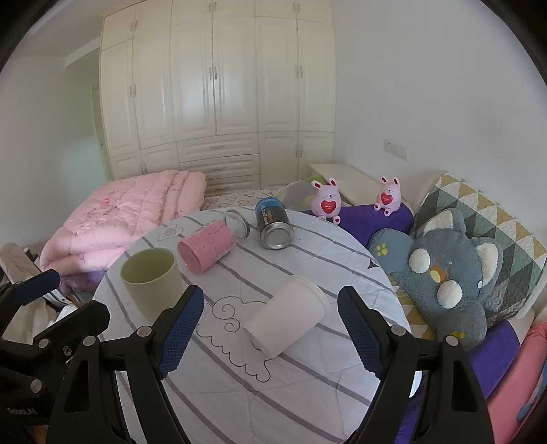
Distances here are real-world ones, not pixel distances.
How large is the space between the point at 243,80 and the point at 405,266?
194.1 cm

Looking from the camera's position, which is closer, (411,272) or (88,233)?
(411,272)

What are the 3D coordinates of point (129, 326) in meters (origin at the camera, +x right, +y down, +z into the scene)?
(-0.219, 0.144, 0.255)

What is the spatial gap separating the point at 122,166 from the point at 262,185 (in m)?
1.532

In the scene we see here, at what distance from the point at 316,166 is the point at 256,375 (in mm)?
1768

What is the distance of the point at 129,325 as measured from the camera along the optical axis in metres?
0.255

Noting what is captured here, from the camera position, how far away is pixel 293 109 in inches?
70.52

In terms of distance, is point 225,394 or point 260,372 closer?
point 225,394

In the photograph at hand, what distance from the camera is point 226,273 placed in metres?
0.364

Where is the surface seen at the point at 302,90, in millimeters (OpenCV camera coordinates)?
(327, -1410, 1693)

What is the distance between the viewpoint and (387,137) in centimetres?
121.2

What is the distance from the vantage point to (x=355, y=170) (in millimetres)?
1693

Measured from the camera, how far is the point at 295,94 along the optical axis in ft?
5.603

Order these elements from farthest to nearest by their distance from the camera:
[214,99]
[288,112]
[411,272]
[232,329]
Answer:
[288,112] → [214,99] → [411,272] → [232,329]

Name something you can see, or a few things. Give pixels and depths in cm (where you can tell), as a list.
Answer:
- white paper cup (286, 316): 22.9 cm
- blue can (274, 224): 38.9 cm
- pink-sleeved glass jar (208, 247)
- round striped table (307, 393): 19.0 cm

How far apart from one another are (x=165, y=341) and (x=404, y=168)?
1.476 metres

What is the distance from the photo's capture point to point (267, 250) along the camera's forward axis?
415mm

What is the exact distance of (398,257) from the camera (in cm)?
71.1
